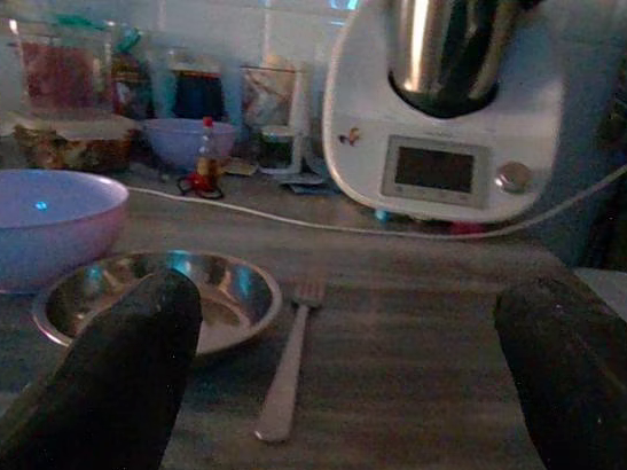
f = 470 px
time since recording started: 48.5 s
<question>wondering how long the small dark screen at x=432, y=170 is</question>
<answer>About 8.7 cm.</answer>
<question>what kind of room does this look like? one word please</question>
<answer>kitchen</answer>
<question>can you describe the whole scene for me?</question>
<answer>a dim countertop has a shiny metal dish, a fork and a purplish bowl on it, with two dark gripper fingers reaching in from the bottom. at the back there's a white appliance with a screen and a knob, plus some containers and a small bottle against a tiled wall. a white cable runs across the counter.</answer>
<question>Let me know the depth of the white kitchen machine at x=462, y=127.</question>
<answer>56.0 cm.</answer>
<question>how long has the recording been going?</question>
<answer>48.5 seconds</answer>
<question>If I'm looking through this camera, how far away is the fork at x=287, y=373?</question>
<answer>It's roughly 25.5 cm from the lens.</answer>
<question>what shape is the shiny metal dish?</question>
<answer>round and shallow</answer>
